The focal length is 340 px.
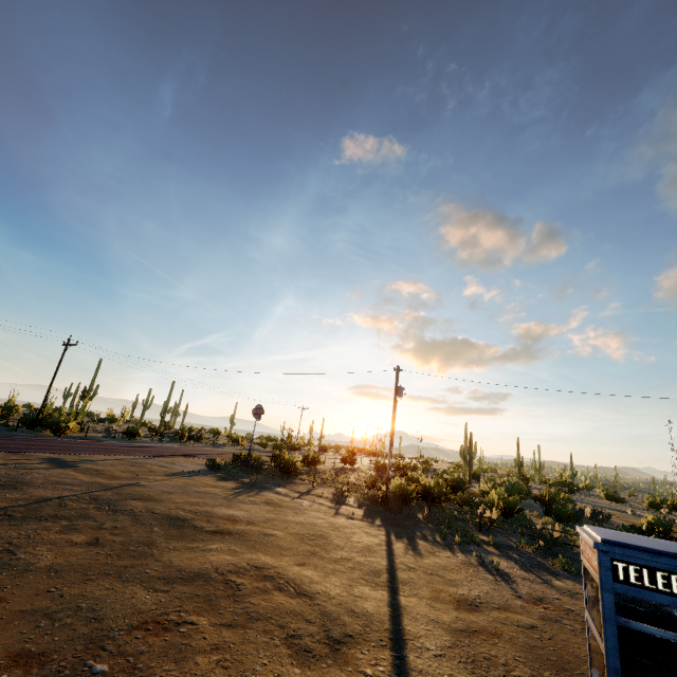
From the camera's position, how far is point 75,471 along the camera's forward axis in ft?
49.6

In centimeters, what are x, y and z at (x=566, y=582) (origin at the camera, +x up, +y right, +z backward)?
(-773, 722, -1073)

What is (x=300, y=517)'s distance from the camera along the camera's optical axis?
13.4 metres

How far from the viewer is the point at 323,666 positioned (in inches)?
196

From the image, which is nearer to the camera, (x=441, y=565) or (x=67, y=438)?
(x=441, y=565)

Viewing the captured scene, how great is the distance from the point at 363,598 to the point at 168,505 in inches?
314

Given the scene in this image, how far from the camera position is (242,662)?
15.6ft

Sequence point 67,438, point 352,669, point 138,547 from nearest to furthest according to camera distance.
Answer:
1. point 352,669
2. point 138,547
3. point 67,438

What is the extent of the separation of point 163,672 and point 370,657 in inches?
118

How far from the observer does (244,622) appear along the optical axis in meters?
5.79

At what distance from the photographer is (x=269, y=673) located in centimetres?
464

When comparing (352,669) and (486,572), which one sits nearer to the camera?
(352,669)

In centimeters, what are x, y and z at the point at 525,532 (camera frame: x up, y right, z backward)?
(-935, 899, -1630)

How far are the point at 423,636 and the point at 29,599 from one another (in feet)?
22.2

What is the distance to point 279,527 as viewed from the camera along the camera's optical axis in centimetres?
1168

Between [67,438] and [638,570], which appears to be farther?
[67,438]

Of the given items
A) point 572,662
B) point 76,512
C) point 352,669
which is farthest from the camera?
point 76,512

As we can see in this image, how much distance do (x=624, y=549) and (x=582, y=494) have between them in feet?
282

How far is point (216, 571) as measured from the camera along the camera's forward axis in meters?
7.45

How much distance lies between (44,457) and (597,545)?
74.5 ft

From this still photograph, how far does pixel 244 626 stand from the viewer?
18.6 ft

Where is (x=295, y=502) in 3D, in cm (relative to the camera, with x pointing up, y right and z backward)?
(-774, -202, -1594)

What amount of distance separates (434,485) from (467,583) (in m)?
12.4
